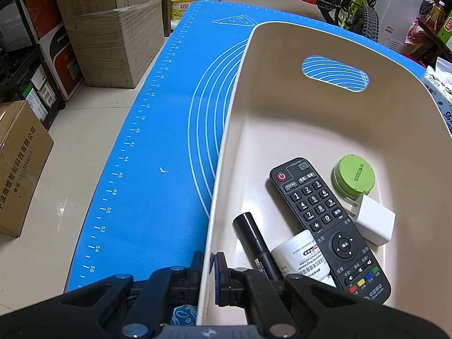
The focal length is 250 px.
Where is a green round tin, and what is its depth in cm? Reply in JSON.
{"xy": [353, 177], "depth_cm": 24.0}
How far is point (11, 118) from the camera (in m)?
0.585
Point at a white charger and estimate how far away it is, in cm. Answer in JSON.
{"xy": [373, 221], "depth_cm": 21.2}
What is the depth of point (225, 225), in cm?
22.5
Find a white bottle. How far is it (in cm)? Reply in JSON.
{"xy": [302, 257], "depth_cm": 18.7}
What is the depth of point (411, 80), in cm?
18.9
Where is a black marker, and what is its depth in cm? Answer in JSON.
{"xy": [257, 243], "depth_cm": 21.4}
